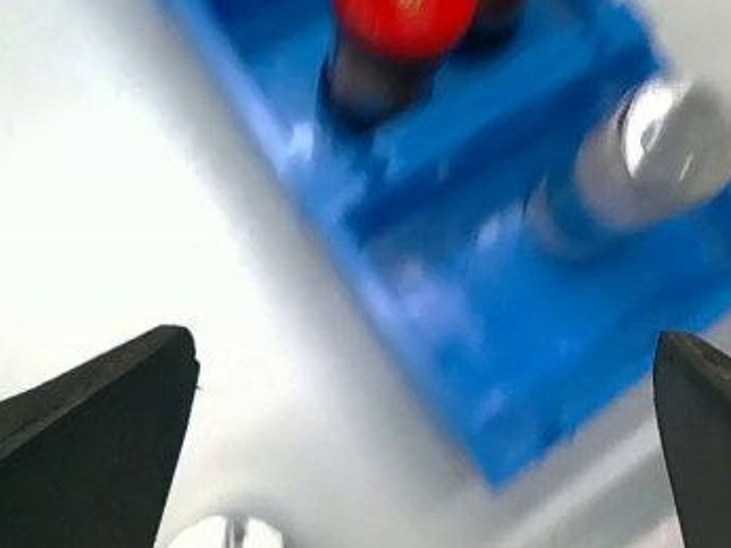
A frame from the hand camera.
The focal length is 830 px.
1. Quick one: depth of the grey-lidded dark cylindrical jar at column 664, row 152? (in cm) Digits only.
35.4
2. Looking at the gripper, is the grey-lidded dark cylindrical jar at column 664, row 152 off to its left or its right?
right
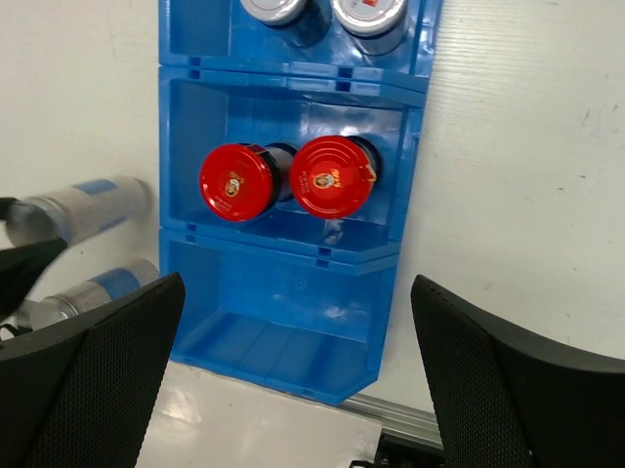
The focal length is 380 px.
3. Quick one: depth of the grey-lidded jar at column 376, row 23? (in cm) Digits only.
30.1
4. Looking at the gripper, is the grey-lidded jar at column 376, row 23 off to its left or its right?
right
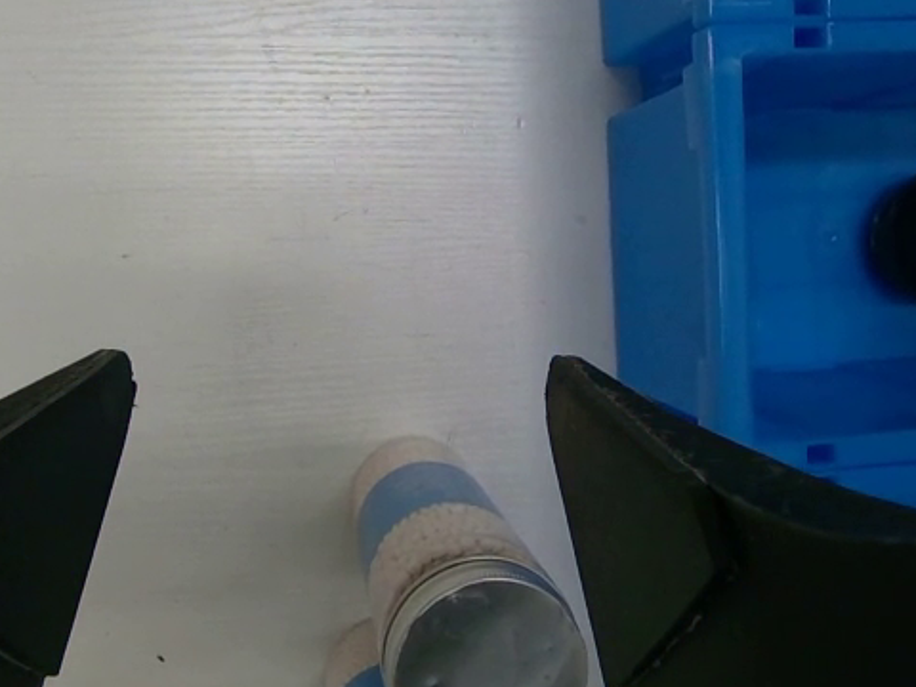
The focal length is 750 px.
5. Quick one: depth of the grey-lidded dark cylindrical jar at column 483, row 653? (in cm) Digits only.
20.7
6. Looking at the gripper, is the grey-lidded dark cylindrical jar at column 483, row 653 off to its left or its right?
right
